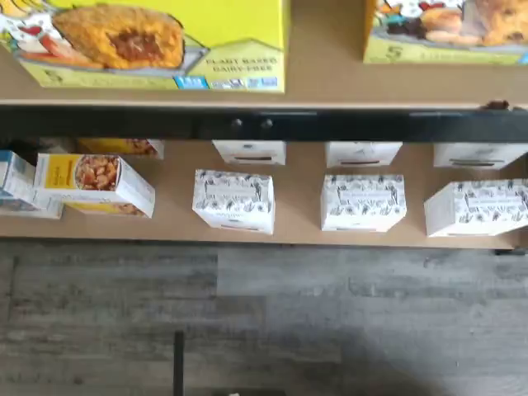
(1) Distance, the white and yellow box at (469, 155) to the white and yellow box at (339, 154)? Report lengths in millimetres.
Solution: 224 millimeters
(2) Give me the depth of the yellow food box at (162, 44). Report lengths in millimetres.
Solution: 264 millimeters
